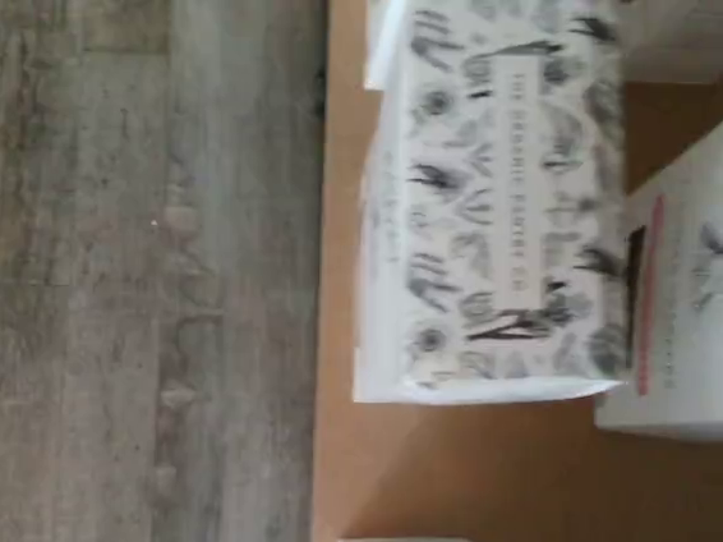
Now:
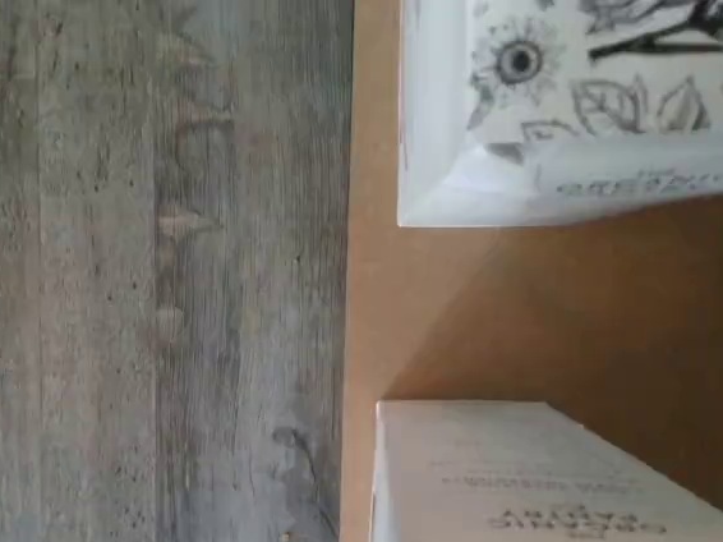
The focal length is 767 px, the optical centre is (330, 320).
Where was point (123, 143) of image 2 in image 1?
[134, 334]
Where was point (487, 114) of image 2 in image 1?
[415, 366]
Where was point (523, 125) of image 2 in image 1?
[433, 373]
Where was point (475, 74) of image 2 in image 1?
[408, 346]
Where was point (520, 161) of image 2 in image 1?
[432, 390]
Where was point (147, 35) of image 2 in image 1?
[158, 253]
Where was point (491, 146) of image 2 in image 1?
[418, 383]
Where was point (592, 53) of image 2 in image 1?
[468, 337]
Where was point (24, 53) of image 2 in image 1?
[60, 264]
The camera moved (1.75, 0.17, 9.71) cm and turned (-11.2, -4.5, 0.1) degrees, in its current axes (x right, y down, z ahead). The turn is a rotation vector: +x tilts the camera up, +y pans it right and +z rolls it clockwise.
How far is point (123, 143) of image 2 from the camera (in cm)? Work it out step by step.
Match in image 1: (134, 334)
Lens distortion: small
Without the rotation = (134, 334) rotated by (11.2, 4.5, -0.1) degrees = (195, 184)
Shift in x = 195 - 123 = 72 px
Pixels from centre = 195 - 330 = -135 px
Depth = (focal length * move right - pixels from centre * move ahead) / shift = (767 * 1.75 - (-135) * 9.71) / 72 = (1342.25 - (-1310.85)) / 72 = 2653.1 / 72 = 36.8 cm
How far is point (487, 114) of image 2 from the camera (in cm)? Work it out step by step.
Match in image 1: (415, 366)
Lens distortion: small
Without the rotation = (415, 366) rotated by (11.2, 4.5, -0.1) degrees = (478, 215)
Shift in y = 215 - 114 = 101 px
Pixels from centre = 215 - 320 = -105 px
Depth = (focal length * move down - pixels from centre * move ahead) / shift = (767 * 0.17 - (-105) * 9.71) / 101 = (130.39 - (-1019.55)) / 101 = 1149.94 / 101 = 11.4 cm
